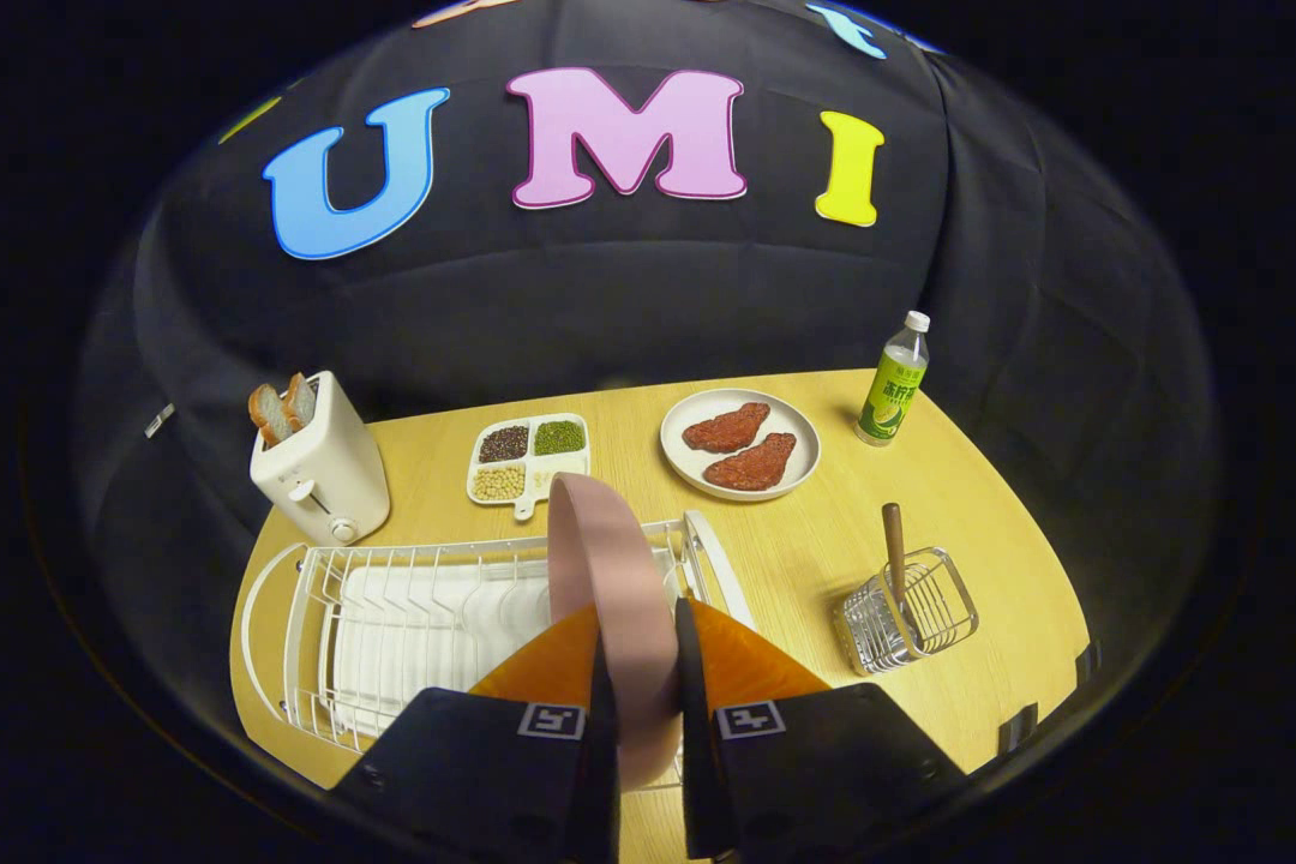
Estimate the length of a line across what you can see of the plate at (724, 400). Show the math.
Real size ≈ 20.1 cm
Edge pixels: (663, 444), (820, 444)
Size in pixels = 820 - 663 = 157 px
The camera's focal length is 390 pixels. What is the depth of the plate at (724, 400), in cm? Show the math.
Distance from the camera = focal length · real size / size in pixels = 390 · 20.1 / 157 = 49.9 cm
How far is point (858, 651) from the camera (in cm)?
26.0
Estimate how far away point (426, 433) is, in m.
0.517
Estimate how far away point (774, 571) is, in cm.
35.8
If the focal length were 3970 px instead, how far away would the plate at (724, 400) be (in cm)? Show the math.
Distance from the camera = focal length · real size / size in pixels = 3970 · 20.1 / 157 = 508.3 cm
